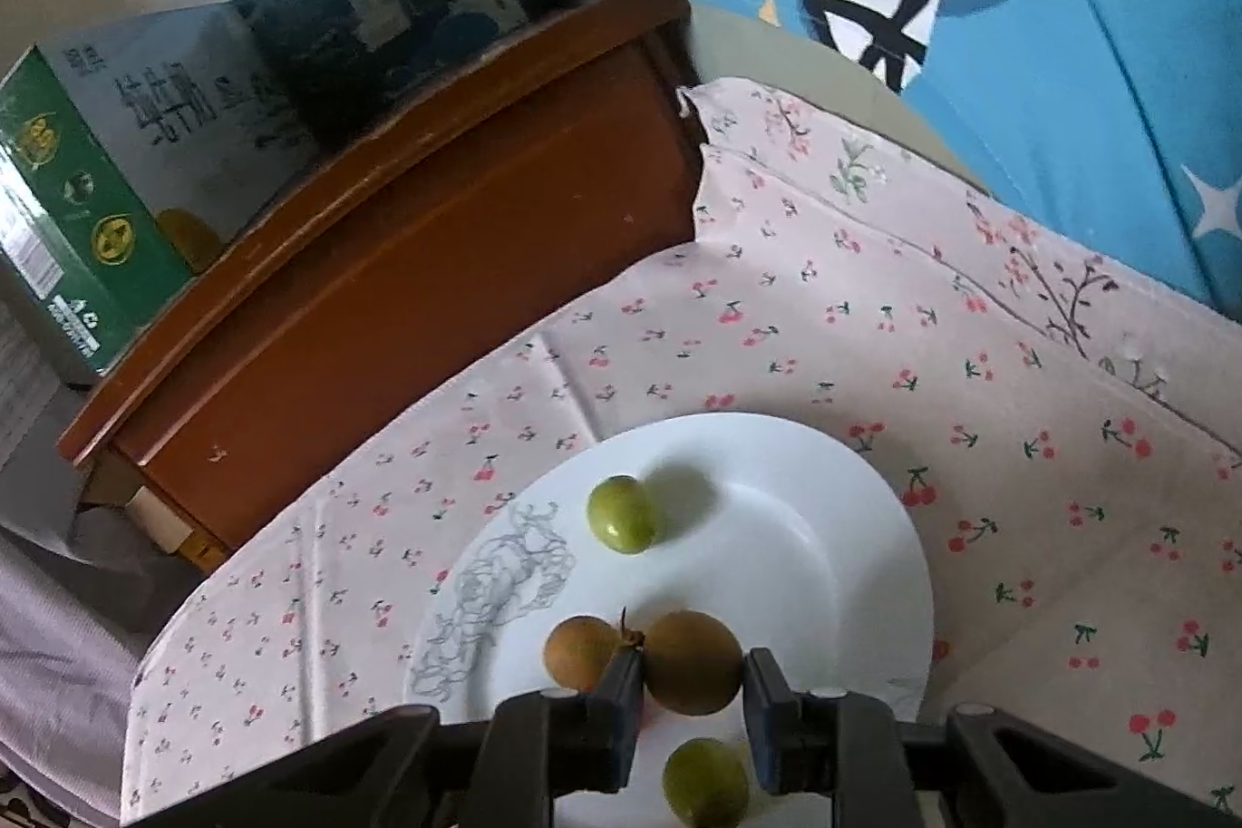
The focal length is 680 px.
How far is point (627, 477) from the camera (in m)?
0.261
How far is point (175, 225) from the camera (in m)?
0.282
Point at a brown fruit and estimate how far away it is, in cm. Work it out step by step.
Location: (690, 654)
Endpoints: (693, 610), (693, 715)
Size in pixels = 715 - 610 = 105 px
Real size ≈ 2.2 cm
Depth = focal length × real size / size in pixels = 680 × 2.2 / 105 = 14.2 cm
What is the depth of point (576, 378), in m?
0.366
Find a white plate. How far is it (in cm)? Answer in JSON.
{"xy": [786, 539], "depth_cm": 24.2}
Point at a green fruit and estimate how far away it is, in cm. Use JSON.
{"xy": [705, 781], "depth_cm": 17.4}
